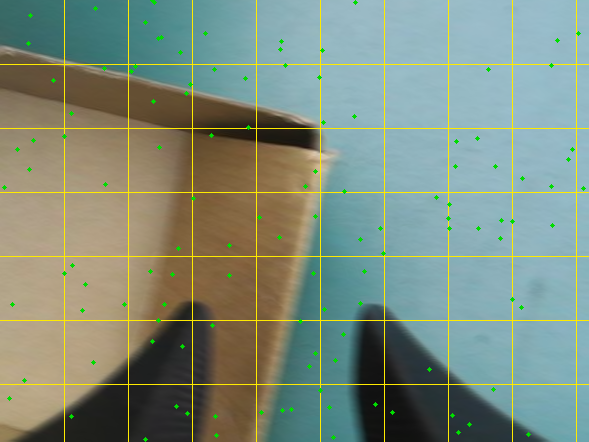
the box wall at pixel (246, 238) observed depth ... 8.1 inches
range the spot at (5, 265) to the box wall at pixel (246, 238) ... 6.3 inches
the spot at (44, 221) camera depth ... 11.2 inches
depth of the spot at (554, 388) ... 11.2 inches
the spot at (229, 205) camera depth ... 8.7 inches
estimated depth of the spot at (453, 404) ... 3.2 inches
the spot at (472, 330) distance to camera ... 11.2 inches
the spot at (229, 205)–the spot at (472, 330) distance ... 5.9 inches
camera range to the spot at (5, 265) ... 11.3 inches
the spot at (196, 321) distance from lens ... 4.2 inches
